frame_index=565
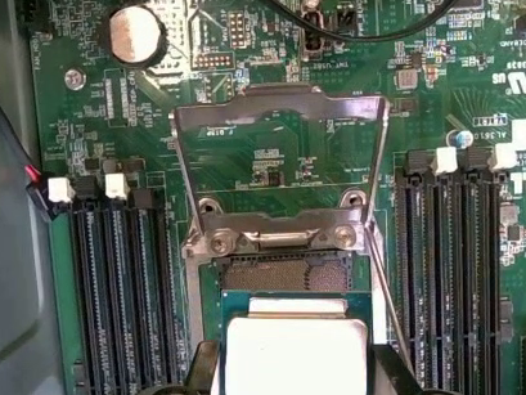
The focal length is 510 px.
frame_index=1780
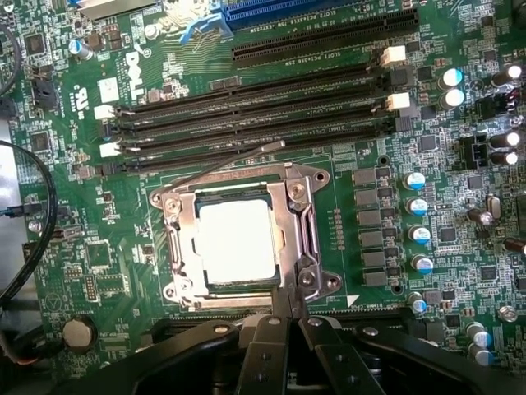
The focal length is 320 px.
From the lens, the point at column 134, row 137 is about 18 cm away.
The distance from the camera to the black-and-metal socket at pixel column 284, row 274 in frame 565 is 19 cm.
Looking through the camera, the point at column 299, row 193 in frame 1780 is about 16 cm away.
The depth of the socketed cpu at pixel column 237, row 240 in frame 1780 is 17 cm.
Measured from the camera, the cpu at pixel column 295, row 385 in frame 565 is 13 cm away.
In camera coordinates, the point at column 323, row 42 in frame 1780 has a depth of 16 cm.
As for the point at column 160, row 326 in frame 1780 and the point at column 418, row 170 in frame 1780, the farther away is the point at column 160, row 326 in frame 1780.
